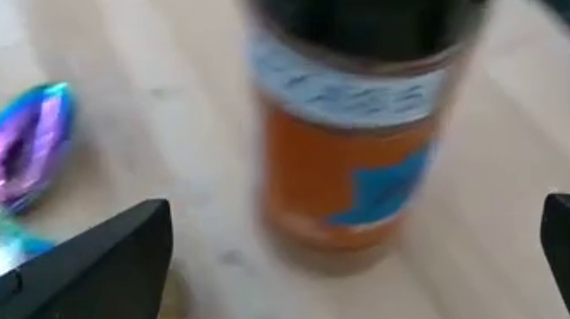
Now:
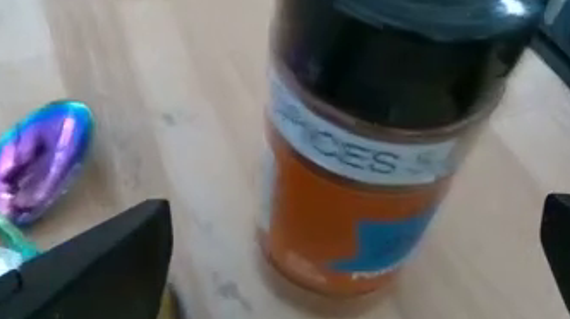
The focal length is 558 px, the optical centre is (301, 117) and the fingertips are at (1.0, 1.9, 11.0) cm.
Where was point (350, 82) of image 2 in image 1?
[326, 18]
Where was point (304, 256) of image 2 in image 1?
[303, 214]
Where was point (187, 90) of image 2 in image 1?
[171, 63]
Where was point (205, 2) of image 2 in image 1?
out of view
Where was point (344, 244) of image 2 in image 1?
[341, 196]
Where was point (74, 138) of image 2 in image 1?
[60, 120]
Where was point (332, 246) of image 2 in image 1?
[329, 199]
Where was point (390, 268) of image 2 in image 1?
[391, 216]
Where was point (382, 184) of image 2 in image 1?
[372, 126]
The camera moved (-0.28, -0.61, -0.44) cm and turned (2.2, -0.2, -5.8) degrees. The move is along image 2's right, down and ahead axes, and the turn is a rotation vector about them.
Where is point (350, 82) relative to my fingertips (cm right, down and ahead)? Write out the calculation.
Same point in image 1: (326, 18)
Lens distortion: small
Without the rotation = (326, 18) rotated by (-2.2, 0.2, 5.8) degrees = (337, 43)
Shift in y = 43 - 82 = -39 px
Pixels from centre = 43 - 117 = -74 px
Depth = (focal length × move down - pixels from centre × move ahead) / shift = (558 × (-0.61) - (-74) × (-0.44)) / (-39) = (-340.38 - 32.56) / (-39) = -372.94 / (-39) = 9.6 cm
Right of the camera = (x - centre x) × depth / focal length = (350 - 301) × 9.6 / 558 = 0.8 cm
Down from the camera = (y - centre y) × depth / focal length = (82 - 117) × 9.6 / 558 = -0.6 cm
From the fingertips = (right, down, depth) - fingertips = (0.8, -0.6, 9.6) - (1.0, 1.9, 11.0) = (-0.2, -2.5, -1.4) cm
If I closed now, would that point be between the fingertips? no
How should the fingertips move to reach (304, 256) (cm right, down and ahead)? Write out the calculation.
Same point in image 1: (303, 214)
Lens distortion: small
Without the rotation = (303, 214) rotated by (-2.2, 0.2, 5.8) degrees = (294, 236)
Shift in y = 236 - 256 = -20 px
Pixels from centre = 236 - 117 = 119 px
Depth = (focal length × move down - pixels from centre × move ahead) / shift = (558 × (-0.61) - 119 × (-0.44)) / (-20) = (-340.38 - (-52.36)) / (-20) = -288.02 / (-20) = 14.4 cm
Right of the camera = (x - centre x) × depth / focal length = (304 - 301) × 14.4 / 558 = 0.1 cm
Down from the camera = (y - centre y) × depth / focal length = (256 - 117) × 14.4 / 558 = 3.6 cm
From the fingertips = (right, down, depth) - fingertips = (0.1, 3.6, 14.4) - (1.0, 1.9, 11.0) = (-0.9, 1.7, 3.4) cm
If I closed now, would that point be between the fingertips? no
